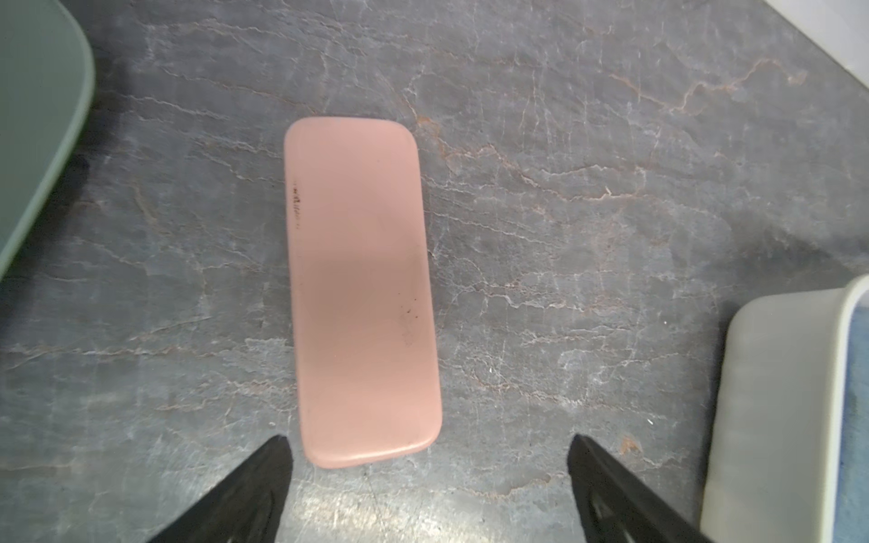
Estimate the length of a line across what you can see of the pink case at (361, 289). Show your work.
Physical size ~ 6.7 cm
Edge pixels: (291, 295), (429, 284)
Size in the image = sqrt((429 - 291)**2 + (295 - 284)**2) = 138 px
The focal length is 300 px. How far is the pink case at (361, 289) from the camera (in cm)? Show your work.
Distance = focal length * physical size / size in the image = 300 * 6.7 / 138 = 14.6 cm
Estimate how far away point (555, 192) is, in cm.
22.4
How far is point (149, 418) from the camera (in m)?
0.15
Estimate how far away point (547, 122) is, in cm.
22.7
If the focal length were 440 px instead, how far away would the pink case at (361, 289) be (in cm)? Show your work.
Distance = focal length * physical size / size in the image = 440 * 6.7 / 138 = 21.4 cm
